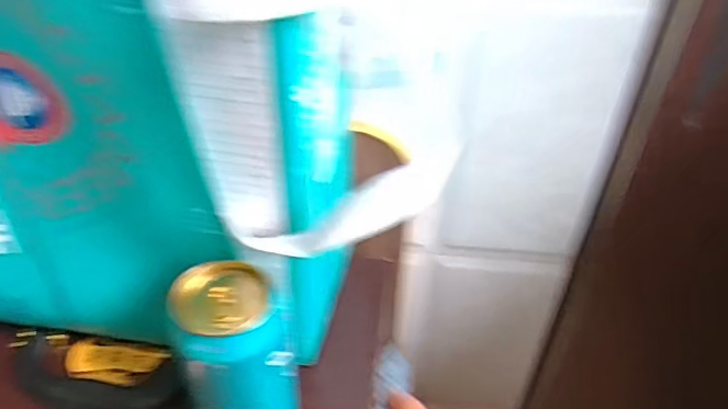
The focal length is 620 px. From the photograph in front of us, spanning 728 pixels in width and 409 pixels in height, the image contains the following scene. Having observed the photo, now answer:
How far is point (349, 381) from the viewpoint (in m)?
0.42

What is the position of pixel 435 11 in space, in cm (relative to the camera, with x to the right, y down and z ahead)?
(4.8, -13.2, 44.5)

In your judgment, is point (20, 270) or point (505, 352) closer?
point (20, 270)

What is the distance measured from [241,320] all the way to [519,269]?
13.16 inches

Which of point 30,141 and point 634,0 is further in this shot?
point 634,0

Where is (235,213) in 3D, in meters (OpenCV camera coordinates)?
(-0.068, 0.005, 0.325)

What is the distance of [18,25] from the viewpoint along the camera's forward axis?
280 millimetres

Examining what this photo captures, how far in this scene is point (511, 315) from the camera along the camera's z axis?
2.038 ft

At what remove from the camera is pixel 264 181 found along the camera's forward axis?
12.55 inches

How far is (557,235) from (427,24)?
22.2 centimetres

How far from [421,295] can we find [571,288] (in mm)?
148

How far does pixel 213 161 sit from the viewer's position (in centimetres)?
30.1

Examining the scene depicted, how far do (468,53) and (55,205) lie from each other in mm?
299

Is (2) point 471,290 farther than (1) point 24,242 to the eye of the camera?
Yes

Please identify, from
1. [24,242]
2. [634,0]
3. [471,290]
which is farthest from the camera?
[471,290]

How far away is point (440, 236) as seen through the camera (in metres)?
0.56

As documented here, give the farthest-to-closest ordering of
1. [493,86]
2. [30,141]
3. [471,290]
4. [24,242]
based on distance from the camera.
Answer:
[471,290], [493,86], [24,242], [30,141]

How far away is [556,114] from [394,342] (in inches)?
10.99

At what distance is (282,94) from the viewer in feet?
0.95

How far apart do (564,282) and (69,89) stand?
17.89 inches

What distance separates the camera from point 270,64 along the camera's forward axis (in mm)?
277

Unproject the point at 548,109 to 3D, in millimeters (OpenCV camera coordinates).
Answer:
(137, -70, 484)

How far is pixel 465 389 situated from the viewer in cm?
69.8
